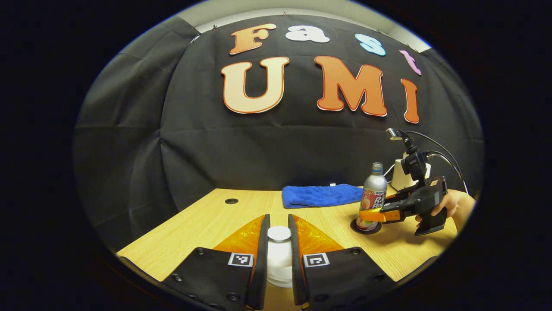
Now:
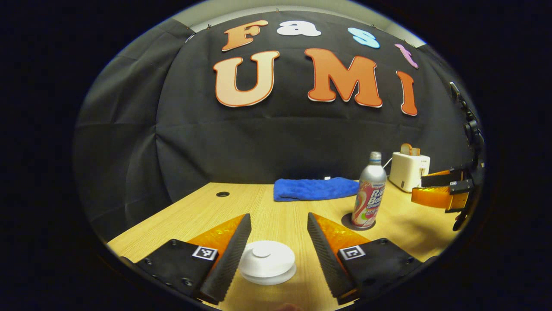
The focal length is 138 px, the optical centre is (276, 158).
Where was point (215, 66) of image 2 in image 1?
[223, 70]
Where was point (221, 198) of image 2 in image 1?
[231, 205]
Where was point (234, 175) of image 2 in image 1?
[241, 181]
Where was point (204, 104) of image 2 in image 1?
[211, 109]
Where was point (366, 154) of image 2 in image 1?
[370, 162]
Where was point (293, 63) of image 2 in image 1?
[302, 70]
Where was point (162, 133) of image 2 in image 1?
[167, 137]
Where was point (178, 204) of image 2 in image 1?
[188, 212]
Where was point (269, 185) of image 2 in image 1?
[277, 192]
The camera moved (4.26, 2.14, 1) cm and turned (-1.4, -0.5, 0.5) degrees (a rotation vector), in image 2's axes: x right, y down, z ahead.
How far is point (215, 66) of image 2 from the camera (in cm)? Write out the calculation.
In image 1: (223, 70)
Lens distortion: too large to triangulate
Estimated depth ≈ 50.2 cm
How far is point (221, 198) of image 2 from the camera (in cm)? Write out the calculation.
In image 1: (231, 205)
Lens distortion: too large to triangulate
Estimated depth ≈ 49.0 cm
